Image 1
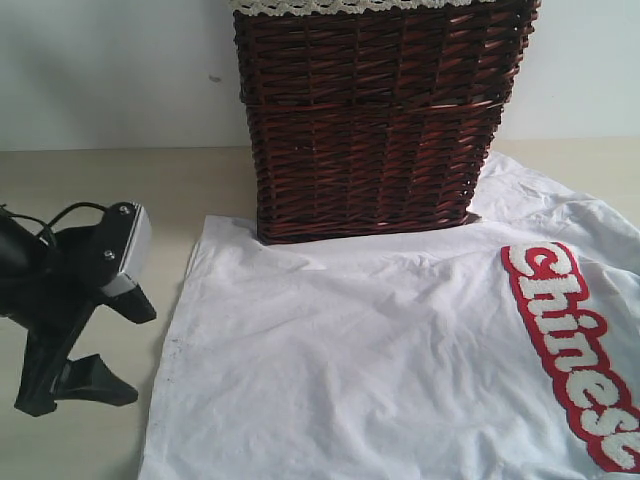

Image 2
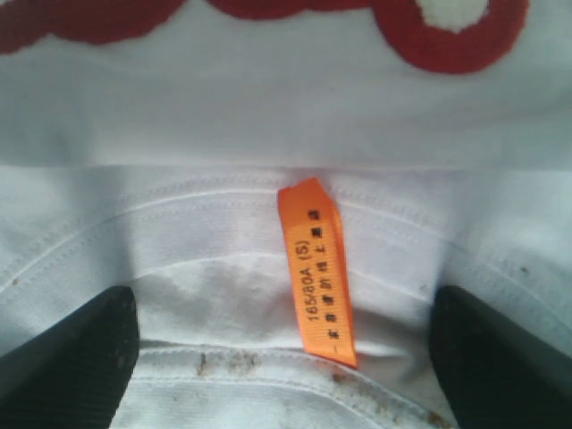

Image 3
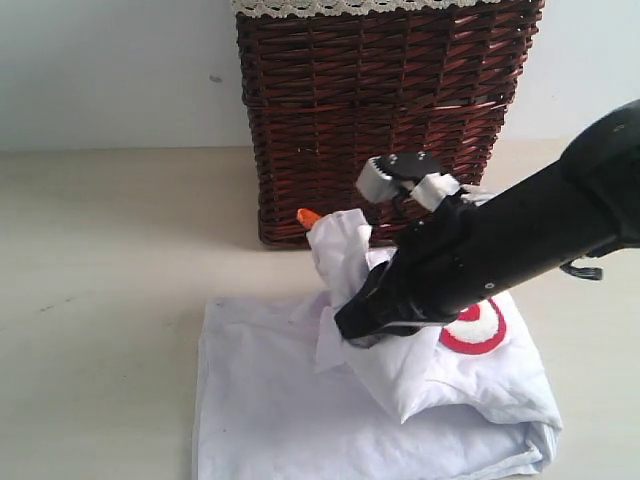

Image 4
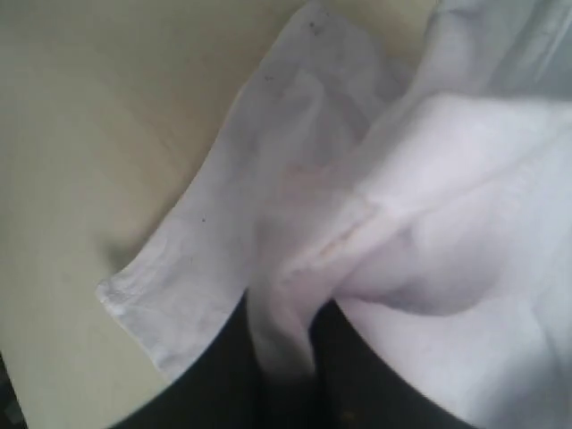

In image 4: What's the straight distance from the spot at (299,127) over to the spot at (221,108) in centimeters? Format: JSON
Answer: {"answer_cm": 6.0}
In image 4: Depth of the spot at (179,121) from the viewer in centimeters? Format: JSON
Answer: {"answer_cm": 29.1}
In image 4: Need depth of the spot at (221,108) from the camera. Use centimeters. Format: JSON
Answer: {"answer_cm": 28.0}
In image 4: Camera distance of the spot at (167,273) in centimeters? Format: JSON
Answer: {"answer_cm": 26.2}
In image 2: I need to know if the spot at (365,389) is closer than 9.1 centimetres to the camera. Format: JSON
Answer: {"answer": false}
